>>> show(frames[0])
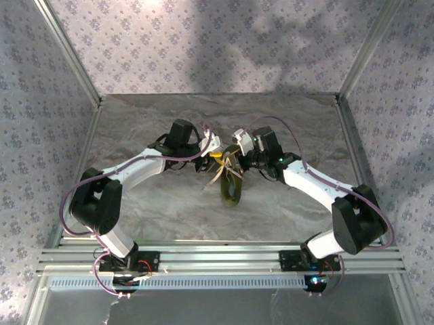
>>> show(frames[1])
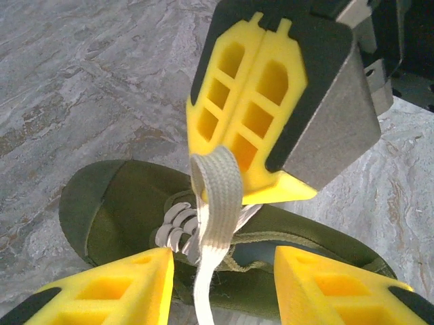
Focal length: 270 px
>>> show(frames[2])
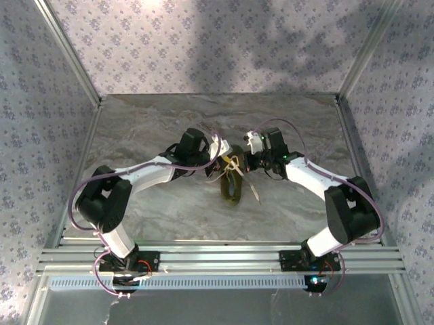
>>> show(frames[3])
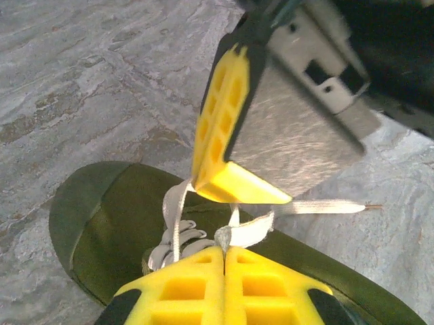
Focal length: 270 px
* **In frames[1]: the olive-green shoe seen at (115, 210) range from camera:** 0.21 metres
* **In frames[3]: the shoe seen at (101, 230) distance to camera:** 0.18 metres
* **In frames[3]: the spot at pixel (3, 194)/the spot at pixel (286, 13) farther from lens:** The spot at pixel (3, 194)
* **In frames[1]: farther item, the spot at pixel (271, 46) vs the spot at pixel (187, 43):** The spot at pixel (187, 43)
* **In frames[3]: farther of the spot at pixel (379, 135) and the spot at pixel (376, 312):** The spot at pixel (379, 135)
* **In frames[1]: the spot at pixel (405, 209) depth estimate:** 0.27 metres
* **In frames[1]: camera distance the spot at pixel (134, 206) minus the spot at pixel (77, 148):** -0.07 metres
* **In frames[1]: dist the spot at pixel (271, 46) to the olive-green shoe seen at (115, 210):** 0.18 metres
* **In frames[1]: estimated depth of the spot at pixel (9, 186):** 0.25 metres
